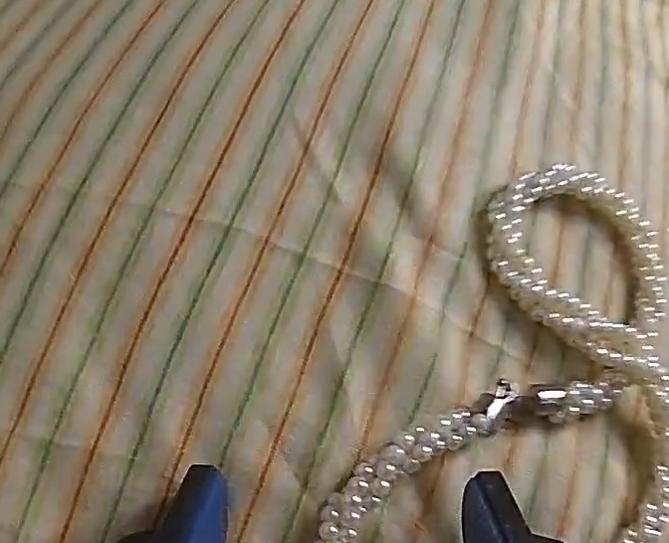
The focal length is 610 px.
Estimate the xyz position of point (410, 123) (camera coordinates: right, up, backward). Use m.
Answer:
(0.021, 0.041, -0.164)

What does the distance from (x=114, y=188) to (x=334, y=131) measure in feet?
0.189

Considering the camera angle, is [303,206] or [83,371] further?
[303,206]

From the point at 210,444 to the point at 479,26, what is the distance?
150mm

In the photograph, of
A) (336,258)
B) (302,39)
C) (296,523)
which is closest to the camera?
(296,523)

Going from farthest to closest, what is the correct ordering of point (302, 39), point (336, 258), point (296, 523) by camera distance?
point (302, 39)
point (336, 258)
point (296, 523)

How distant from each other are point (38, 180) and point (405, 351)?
9.9 cm

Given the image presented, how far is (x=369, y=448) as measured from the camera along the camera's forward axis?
0.432ft

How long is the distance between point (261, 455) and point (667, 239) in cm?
13.7

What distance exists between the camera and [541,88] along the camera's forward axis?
0.180m

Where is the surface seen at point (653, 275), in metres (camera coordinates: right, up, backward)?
(0.094, 0.000, -0.164)

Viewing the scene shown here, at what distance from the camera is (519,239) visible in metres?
0.157

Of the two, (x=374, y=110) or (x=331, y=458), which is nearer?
(x=331, y=458)

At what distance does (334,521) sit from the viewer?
0.123 meters

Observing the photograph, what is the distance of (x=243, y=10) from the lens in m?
0.168

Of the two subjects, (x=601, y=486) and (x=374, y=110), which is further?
(x=374, y=110)

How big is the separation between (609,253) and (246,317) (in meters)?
0.103

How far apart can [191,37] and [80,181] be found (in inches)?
2.09

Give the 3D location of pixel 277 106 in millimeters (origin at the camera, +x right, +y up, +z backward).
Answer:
(-15, 44, -158)

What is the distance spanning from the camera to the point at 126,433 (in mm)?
124

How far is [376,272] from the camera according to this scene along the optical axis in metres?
0.146

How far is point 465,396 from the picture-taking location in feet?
0.459

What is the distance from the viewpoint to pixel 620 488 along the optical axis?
0.139 meters
